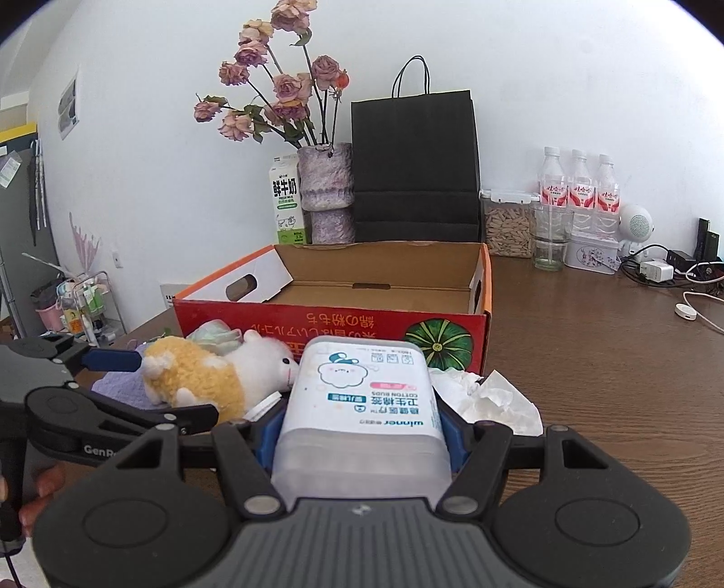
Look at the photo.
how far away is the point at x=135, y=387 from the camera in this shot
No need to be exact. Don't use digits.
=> Two hundred sixty-three millimetres
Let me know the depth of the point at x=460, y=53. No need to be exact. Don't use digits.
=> Five hundred twenty-six millimetres
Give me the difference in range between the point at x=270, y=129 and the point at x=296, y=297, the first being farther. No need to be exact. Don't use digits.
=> One hundred thirty-one millimetres
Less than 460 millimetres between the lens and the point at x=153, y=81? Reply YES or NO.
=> NO
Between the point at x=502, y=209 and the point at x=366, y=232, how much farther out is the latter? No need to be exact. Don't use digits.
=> One hundred twenty-five millimetres
